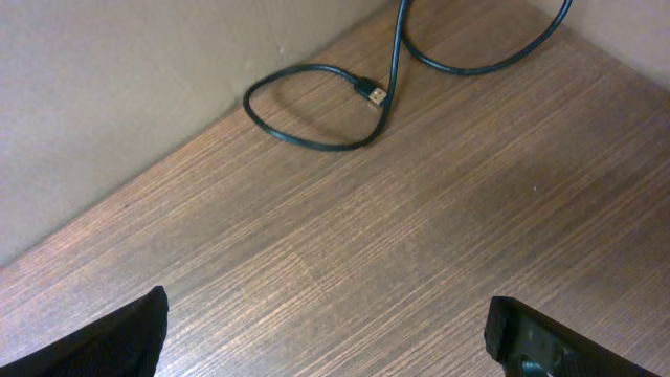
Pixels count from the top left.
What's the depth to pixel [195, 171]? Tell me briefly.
Looks like 30.9 cm.

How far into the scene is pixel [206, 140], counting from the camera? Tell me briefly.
Roughly 32.0 cm from the viewpoint.

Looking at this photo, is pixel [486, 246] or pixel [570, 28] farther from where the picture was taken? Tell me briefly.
Pixel [570, 28] is deeper.

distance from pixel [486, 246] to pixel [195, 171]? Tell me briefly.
approx 25.3 cm

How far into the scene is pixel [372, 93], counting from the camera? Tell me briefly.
It's about 31.2 cm away.

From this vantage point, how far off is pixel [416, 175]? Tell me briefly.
About 28.0 cm from the camera.

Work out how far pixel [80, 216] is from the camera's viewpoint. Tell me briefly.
It's roughly 30.9 cm from the lens.

